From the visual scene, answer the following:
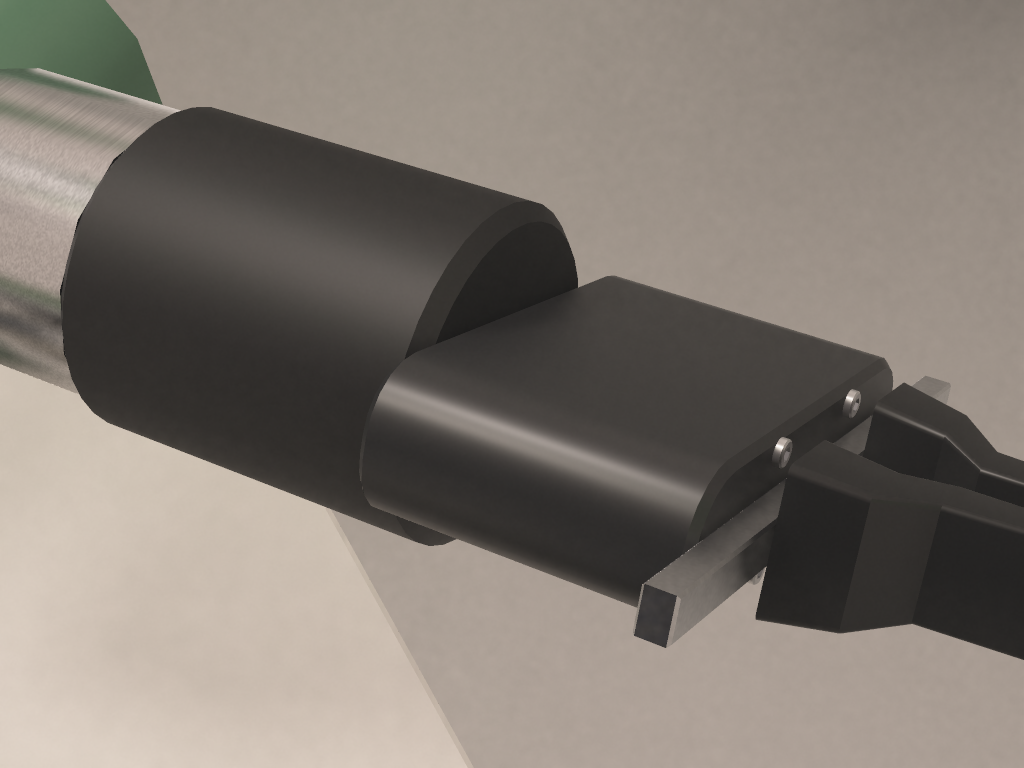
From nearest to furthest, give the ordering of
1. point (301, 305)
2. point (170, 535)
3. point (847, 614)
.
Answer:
1. point (847, 614)
2. point (301, 305)
3. point (170, 535)

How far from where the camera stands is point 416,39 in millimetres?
1943

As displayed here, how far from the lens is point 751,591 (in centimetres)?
142.2

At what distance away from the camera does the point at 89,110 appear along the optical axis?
14.59 inches

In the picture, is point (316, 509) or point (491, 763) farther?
point (491, 763)

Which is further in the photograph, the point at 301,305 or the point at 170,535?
the point at 170,535

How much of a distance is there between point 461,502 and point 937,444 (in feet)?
0.274

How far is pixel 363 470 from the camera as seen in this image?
31.0cm

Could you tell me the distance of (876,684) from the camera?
136.1 centimetres

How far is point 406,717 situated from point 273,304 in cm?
20.3

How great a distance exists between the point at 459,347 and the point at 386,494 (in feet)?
0.093

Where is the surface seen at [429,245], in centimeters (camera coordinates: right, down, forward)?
(-1.4, -2.4, 32.8)

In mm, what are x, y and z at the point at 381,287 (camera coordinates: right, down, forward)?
(-22, -16, 326)

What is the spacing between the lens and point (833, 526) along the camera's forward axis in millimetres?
295

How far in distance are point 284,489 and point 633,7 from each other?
5.535 feet

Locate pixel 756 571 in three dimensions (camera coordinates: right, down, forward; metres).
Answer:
(0.037, 0.029, 0.295)

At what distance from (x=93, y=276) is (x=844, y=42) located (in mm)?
1673

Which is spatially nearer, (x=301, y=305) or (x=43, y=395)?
(x=301, y=305)

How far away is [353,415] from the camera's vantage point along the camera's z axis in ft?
1.072

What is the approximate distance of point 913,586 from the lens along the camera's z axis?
0.987 feet

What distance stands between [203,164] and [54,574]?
227mm

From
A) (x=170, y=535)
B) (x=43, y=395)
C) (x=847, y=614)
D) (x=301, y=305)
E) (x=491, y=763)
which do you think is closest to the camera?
(x=847, y=614)

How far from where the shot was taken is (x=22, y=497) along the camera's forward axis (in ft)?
1.851
